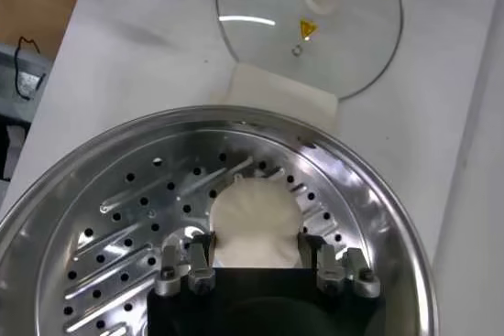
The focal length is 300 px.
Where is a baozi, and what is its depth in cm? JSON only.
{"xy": [254, 223], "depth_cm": 23.0}
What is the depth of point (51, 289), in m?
0.230
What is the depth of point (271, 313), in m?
0.130
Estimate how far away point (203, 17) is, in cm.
41.8
